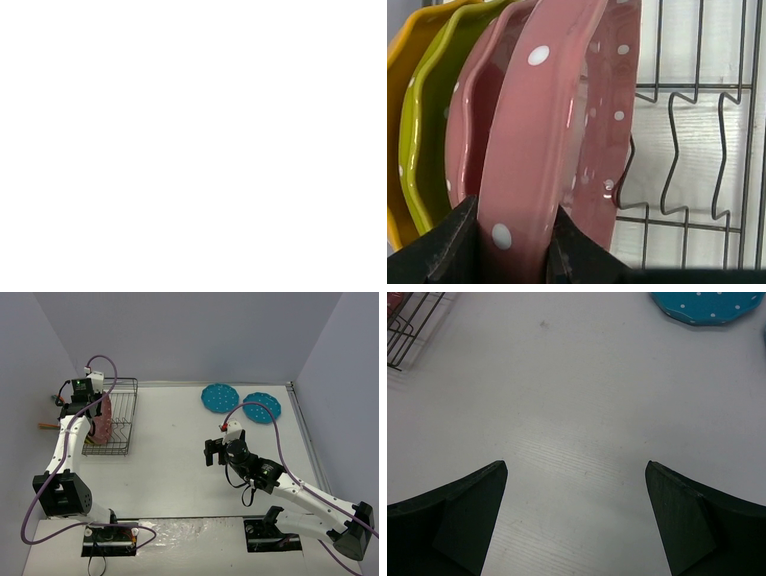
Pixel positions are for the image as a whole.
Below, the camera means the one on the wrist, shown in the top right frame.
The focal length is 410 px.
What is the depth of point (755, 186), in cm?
31.9
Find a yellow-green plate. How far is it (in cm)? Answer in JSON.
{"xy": [430, 110], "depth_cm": 20.9}
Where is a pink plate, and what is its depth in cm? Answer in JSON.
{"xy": [471, 99], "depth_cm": 19.3}
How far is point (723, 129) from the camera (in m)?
0.32
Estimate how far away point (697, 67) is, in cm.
32.9
